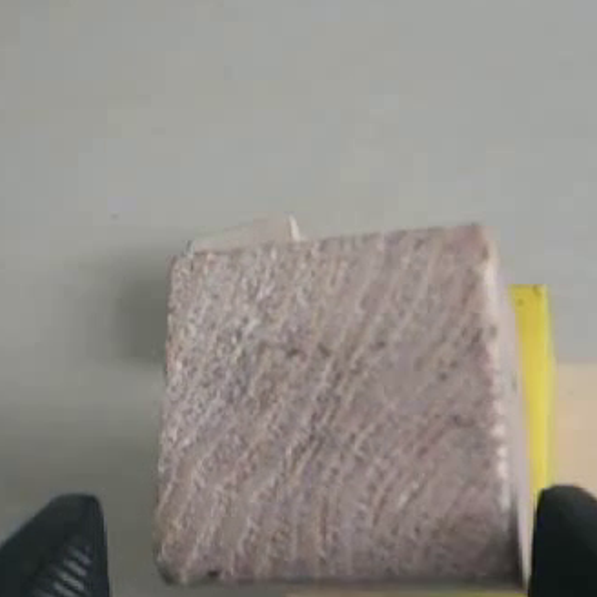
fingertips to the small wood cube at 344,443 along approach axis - 13 mm
